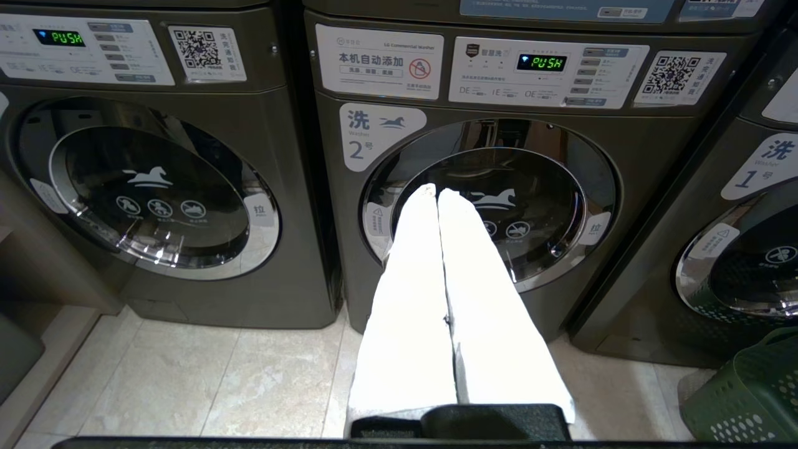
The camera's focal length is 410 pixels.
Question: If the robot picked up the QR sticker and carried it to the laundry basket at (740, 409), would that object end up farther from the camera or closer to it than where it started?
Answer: farther

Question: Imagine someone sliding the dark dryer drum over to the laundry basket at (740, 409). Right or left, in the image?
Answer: right

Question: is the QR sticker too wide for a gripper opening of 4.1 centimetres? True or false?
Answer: true

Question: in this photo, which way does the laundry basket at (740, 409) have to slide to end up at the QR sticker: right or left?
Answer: left

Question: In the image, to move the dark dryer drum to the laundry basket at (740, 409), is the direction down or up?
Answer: down

